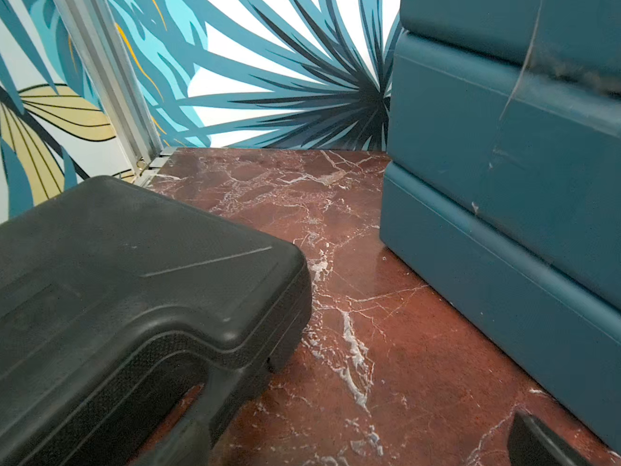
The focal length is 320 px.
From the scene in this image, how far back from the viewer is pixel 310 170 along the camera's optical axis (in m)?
0.38

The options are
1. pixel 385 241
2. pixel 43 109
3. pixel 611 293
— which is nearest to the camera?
pixel 611 293

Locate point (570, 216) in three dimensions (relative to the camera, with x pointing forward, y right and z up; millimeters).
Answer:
(124, 115, 7)

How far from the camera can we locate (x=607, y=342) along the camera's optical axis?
125 millimetres

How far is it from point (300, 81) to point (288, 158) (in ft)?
0.30

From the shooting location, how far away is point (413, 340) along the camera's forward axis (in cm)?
20.8

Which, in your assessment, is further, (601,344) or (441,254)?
(441,254)

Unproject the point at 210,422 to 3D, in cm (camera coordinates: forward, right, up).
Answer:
(14.7, -4.4, -8.0)

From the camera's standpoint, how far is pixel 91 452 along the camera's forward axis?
14.8 centimetres

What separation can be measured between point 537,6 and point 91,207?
10.38 inches

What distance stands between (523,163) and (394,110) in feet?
0.30

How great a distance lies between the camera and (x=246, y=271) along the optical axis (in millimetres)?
177

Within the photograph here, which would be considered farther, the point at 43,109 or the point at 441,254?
the point at 43,109

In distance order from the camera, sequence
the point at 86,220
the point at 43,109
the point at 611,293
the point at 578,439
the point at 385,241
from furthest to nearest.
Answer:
1. the point at 43,109
2. the point at 385,241
3. the point at 86,220
4. the point at 578,439
5. the point at 611,293

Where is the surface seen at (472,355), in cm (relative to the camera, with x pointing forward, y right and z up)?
(19.5, 10.9, -7.7)

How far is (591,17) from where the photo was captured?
99 mm

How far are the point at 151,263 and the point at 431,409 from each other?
176mm

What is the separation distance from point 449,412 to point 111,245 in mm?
216

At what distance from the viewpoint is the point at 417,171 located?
20.2cm

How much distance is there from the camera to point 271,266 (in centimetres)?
17.9

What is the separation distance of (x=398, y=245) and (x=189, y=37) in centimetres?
33.5

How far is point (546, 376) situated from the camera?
0.533 ft

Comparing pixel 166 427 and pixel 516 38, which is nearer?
pixel 516 38
